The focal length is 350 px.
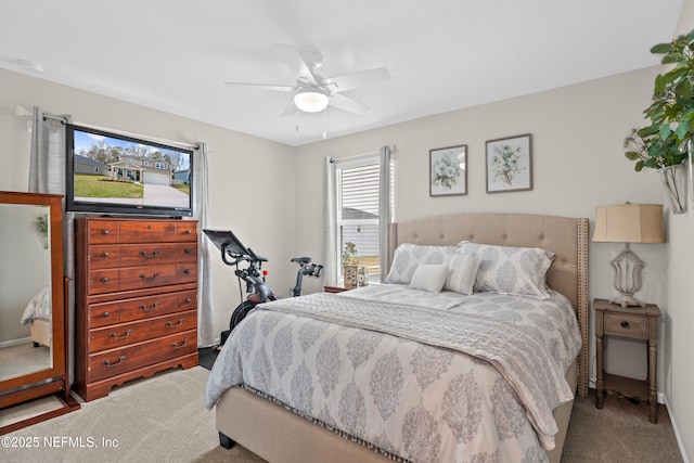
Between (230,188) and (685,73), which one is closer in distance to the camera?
(685,73)

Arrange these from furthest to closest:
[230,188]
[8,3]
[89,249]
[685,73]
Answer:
[230,188] → [89,249] → [8,3] → [685,73]

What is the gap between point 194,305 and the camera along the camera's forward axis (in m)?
3.62

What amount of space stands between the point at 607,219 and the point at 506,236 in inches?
34.6

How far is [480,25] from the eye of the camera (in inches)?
89.5

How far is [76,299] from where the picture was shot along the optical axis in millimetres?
3010

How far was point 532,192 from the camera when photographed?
333 cm

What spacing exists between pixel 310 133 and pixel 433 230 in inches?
85.1

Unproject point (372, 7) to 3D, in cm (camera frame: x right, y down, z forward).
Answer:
(15, -135, 208)

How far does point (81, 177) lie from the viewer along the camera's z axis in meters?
3.06

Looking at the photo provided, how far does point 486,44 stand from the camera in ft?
8.21

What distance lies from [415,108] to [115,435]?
12.7ft

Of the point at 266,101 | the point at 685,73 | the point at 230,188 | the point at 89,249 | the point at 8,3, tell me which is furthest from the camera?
the point at 230,188

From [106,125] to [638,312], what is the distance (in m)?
4.80

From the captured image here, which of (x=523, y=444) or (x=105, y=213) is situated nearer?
(x=523, y=444)

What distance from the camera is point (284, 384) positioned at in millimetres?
1906

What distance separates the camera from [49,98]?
3.01 m

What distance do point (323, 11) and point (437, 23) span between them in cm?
74

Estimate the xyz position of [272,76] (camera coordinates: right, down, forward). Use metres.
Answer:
(-0.64, -1.33, 2.98)

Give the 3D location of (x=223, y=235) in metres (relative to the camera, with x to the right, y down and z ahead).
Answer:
(-1.29, 0.05, 3.63)

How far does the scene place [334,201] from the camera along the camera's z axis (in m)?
4.91

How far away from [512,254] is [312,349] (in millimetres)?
2037

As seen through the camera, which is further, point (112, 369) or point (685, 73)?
point (112, 369)
